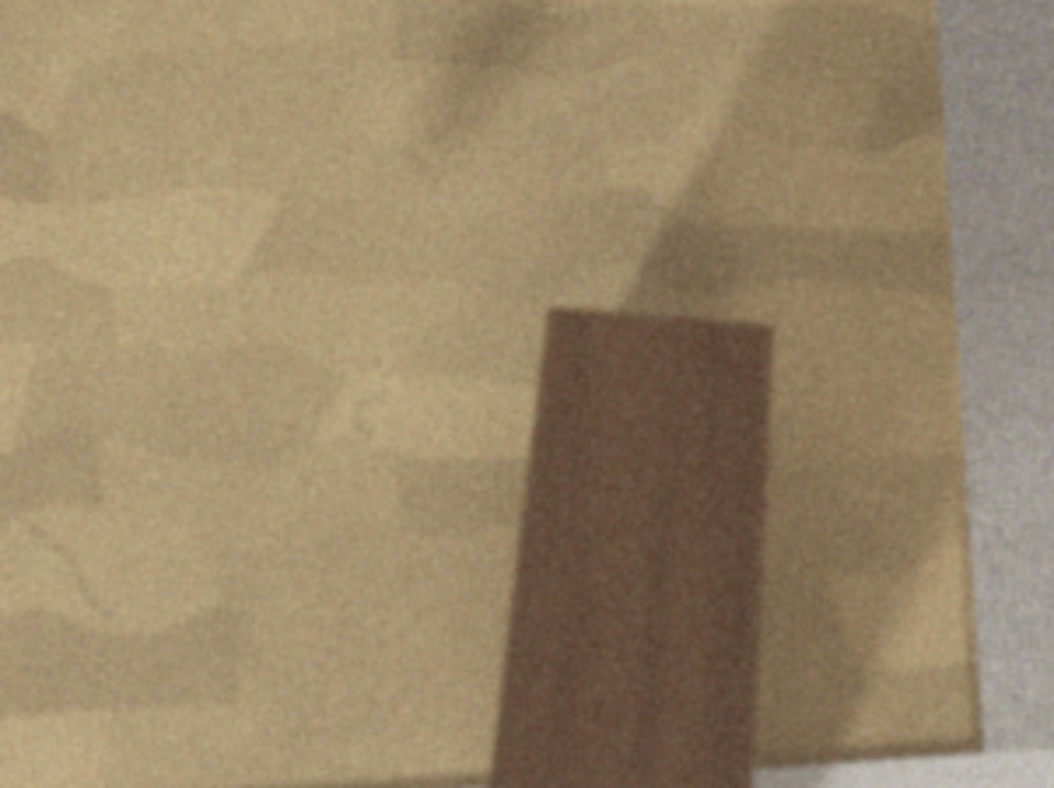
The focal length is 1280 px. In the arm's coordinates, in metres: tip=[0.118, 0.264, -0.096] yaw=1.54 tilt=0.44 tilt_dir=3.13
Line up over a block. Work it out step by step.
Block: pixel (635, 614)
Spot straight below the gripper: (514, 758)
Gap right in the picture ≈ 0.012 m
Gap up in the picture ≈ 0.012 m
Picture right, in the arm's axes = (cos(yaw), sin(yaw)) = (cos(1.54), sin(1.54)) = (0.031, 1.000)
Picture up, in the arm's axes = (-sin(yaw), cos(yaw)) = (-1.000, 0.031)
Move = gap right × picture right + gap up × picture up = 0.012 × (0.031, 1.000) + 0.012 × (-1.000, 0.031) = (-0.012, 0.012) m
Target = tip + move = (0.118, 0.264) + (-0.012, 0.012) = (0.106, 0.276) m
Distance to move = √((-0.012)² + 0.012²) = 0.017 m
Lined up before the move (within 0.02 m)? 0.017 < 0.02, so yes
